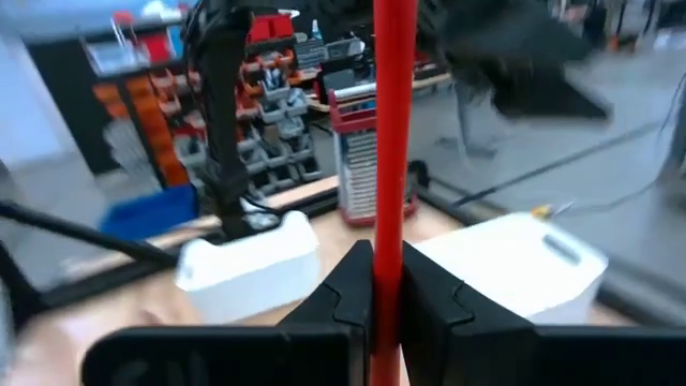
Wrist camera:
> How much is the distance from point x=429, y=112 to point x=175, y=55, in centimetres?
320.5cm
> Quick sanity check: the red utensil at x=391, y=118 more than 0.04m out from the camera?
Yes
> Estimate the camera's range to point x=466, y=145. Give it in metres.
3.266m
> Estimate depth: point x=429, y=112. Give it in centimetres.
442.6cm
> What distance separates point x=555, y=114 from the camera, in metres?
0.260m
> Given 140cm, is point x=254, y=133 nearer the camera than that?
No
